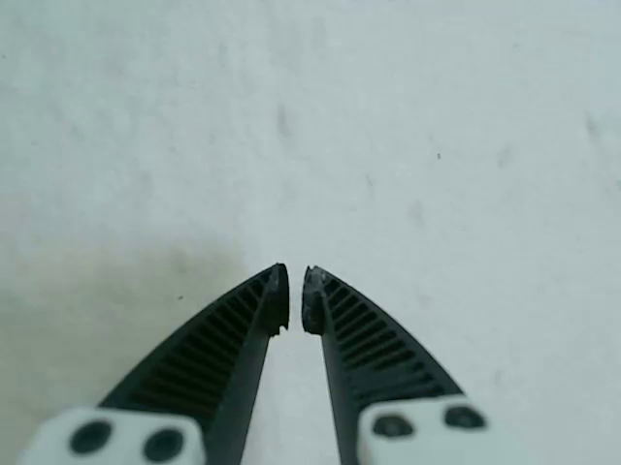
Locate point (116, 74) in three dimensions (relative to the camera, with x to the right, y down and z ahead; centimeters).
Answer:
(-6.1, -4.9, 14.3)

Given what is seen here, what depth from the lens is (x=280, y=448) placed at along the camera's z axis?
14.7cm

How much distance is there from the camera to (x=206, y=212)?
0.15 metres

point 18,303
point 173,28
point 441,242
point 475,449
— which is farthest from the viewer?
point 441,242

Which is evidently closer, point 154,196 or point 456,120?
point 154,196

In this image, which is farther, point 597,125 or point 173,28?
point 597,125

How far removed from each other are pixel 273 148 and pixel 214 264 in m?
0.05

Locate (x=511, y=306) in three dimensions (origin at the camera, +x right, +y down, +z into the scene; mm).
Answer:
(88, 35, 189)

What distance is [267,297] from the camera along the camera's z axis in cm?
11.7

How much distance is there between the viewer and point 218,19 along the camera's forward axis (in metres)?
0.16

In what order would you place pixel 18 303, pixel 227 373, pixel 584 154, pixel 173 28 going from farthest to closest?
pixel 584 154 → pixel 173 28 → pixel 18 303 → pixel 227 373

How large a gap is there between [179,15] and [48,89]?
5.0 centimetres

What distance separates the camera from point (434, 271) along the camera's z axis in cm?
17.7

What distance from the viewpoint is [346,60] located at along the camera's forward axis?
17.5cm

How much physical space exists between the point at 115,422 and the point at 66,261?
7.3cm

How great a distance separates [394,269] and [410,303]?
0.01 m

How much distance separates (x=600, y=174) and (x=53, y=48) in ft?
0.78

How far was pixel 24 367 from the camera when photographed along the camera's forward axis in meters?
0.12

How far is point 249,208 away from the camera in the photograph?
0.15 metres

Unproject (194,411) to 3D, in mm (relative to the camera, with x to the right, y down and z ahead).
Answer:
(-21, 35, 82)

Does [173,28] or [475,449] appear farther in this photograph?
[173,28]

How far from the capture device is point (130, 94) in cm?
14.4

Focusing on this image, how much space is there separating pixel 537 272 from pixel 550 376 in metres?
0.04
